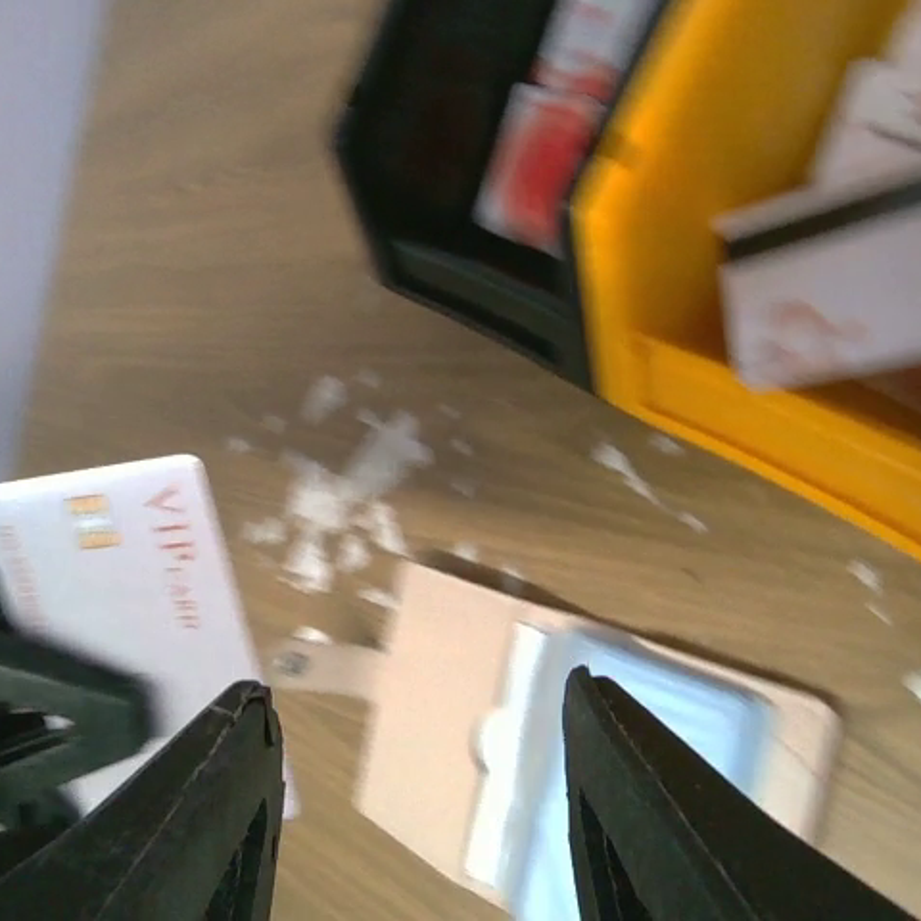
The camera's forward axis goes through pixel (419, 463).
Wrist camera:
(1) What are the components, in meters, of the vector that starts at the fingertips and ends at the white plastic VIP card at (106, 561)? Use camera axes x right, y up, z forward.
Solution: (-0.065, 0.013, 0.059)
